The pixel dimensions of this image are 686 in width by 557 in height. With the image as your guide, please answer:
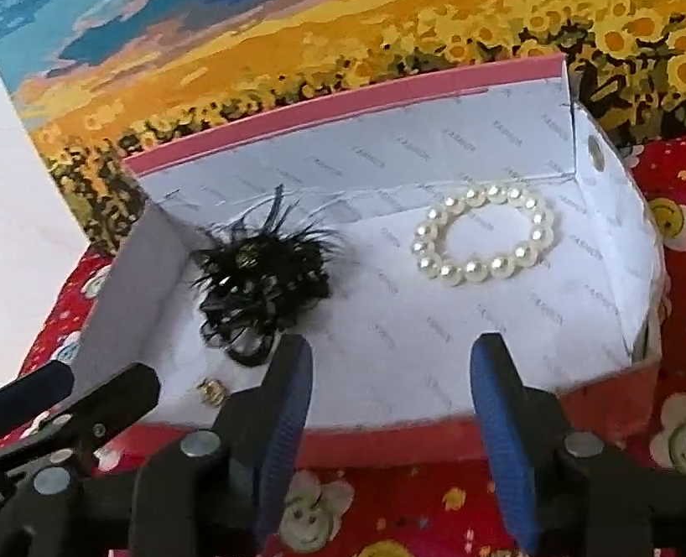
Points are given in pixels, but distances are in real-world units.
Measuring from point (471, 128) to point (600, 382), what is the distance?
0.528 feet

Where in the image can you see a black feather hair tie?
(257,286)

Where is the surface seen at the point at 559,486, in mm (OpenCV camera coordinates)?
(34, 35, 74)

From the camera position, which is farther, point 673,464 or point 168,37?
point 168,37

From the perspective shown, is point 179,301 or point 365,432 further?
point 179,301

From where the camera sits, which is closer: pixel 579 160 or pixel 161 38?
pixel 579 160

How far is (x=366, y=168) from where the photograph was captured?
0.293 metres

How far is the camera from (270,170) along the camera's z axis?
0.993 feet

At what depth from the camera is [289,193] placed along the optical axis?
0.315 m

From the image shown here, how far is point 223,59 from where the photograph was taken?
0.952ft

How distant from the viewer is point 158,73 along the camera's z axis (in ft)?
0.993

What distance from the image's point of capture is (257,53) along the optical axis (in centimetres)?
28.5

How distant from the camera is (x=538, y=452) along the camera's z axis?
0.259 ft

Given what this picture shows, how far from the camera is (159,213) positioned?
0.338m

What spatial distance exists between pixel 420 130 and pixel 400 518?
19.2 cm

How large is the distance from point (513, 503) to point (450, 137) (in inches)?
8.75

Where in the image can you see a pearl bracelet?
(484, 234)

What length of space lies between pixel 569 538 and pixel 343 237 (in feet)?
0.849

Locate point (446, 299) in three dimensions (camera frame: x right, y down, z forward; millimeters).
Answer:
(51, 11, 253)
